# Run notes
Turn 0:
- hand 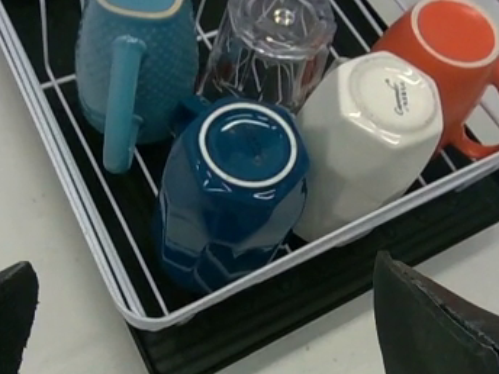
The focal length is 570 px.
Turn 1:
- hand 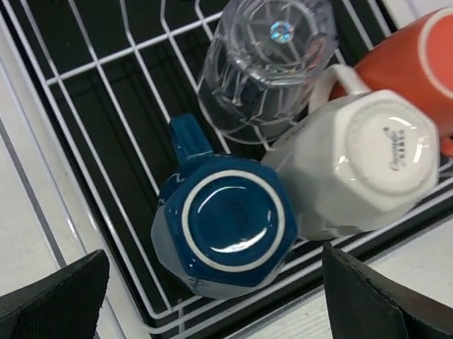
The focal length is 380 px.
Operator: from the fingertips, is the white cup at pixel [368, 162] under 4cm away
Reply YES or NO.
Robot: NO
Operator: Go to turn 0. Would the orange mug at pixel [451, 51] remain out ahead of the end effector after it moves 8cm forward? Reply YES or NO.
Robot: YES
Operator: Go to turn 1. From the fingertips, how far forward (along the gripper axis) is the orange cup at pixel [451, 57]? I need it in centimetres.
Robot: 12cm
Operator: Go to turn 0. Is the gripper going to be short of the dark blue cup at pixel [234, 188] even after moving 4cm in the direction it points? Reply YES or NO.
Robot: YES
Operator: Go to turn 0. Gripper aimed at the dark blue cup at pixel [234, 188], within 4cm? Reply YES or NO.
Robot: NO
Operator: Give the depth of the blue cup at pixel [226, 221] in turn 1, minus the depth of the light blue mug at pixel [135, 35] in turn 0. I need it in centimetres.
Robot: -14cm
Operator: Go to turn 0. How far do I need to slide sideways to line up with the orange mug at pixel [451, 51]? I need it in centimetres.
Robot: 14cm right
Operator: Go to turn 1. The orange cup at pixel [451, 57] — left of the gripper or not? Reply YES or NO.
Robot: NO
